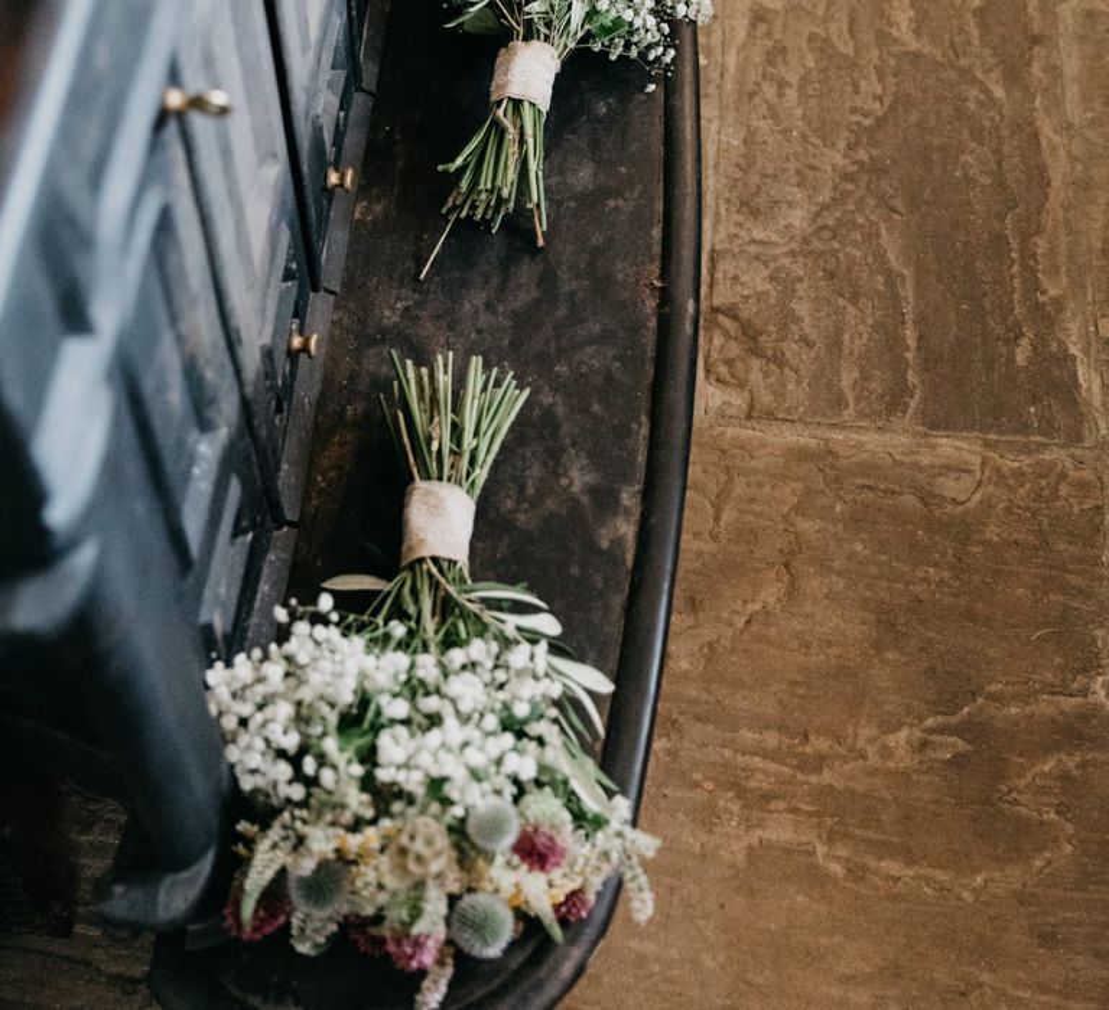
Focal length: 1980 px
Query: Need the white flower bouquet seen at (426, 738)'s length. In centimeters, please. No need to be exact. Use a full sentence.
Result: From one end to the other, the white flower bouquet seen at (426, 738) is roughly 37 centimeters.
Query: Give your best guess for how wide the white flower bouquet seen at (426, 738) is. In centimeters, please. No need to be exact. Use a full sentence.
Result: Side to side, the width of the white flower bouquet seen at (426, 738) is about 22 centimeters.
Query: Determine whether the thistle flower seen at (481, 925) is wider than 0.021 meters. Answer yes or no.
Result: yes
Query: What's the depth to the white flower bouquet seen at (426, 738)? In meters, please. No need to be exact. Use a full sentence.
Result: Relative to the camera, the white flower bouquet seen at (426, 738) sits at a depth of 1.11 meters.
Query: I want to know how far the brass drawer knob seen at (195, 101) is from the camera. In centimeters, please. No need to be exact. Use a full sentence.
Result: The camera sees the brass drawer knob seen at (195, 101) at a depth of 96 centimeters.
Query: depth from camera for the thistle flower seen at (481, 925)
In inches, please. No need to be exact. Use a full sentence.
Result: The camera is separated from the thistle flower seen at (481, 925) by 44 inches.
